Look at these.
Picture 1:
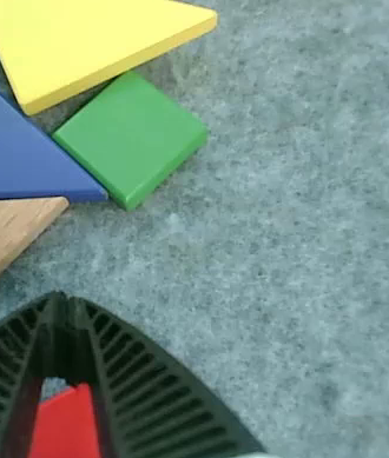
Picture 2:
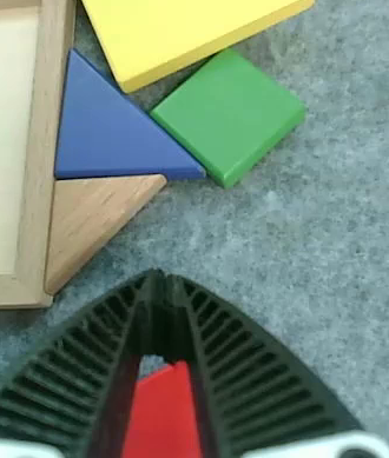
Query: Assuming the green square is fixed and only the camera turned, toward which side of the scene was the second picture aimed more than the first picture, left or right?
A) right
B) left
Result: B
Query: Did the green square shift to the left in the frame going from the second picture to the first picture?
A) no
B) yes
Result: B
